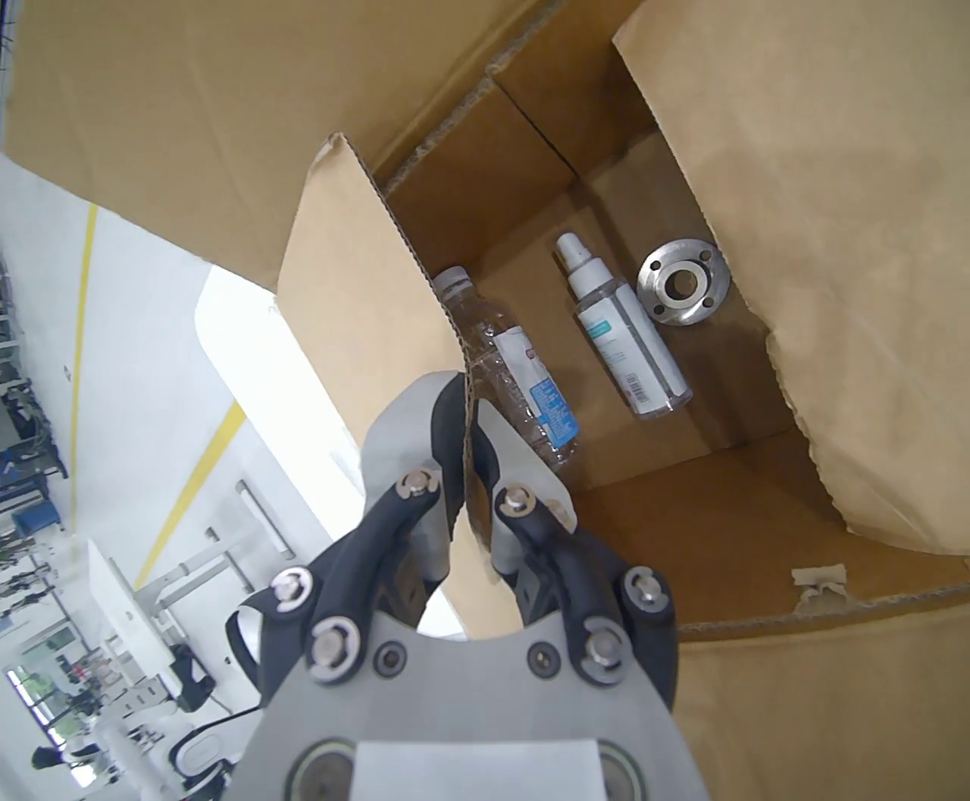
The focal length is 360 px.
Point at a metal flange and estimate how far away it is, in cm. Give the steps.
Location: (683, 282)
Endpoints: (662, 245), (705, 320)
Size in pixels = √((705 − 662)² + (320 − 245)²) = 86 px
Real size ≈ 5.6 cm
Distance = focal length × real size / size in pixels = 360 × 5.6 / 86 = 23.4 cm
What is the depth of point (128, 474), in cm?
265.4
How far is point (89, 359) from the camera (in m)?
2.380
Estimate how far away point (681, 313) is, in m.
0.235
